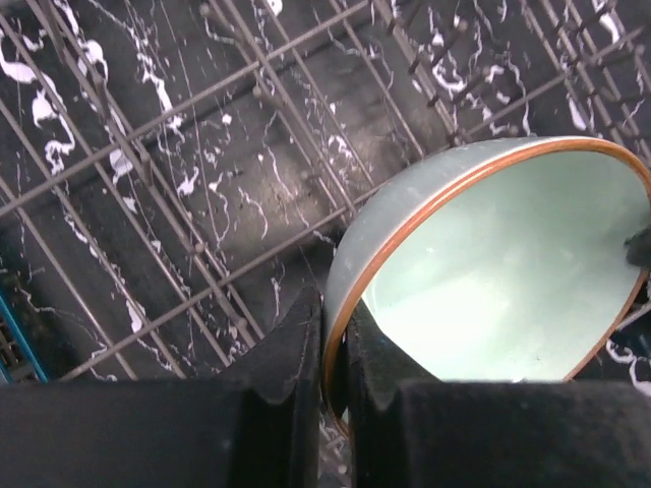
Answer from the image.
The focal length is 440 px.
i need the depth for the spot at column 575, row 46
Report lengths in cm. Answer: about 34.0 cm
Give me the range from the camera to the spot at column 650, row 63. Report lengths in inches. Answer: about 13.6 in
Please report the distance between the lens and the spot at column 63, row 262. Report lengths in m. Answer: about 0.311 m
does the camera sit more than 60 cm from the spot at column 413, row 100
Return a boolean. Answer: false
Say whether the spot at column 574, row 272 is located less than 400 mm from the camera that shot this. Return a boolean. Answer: true
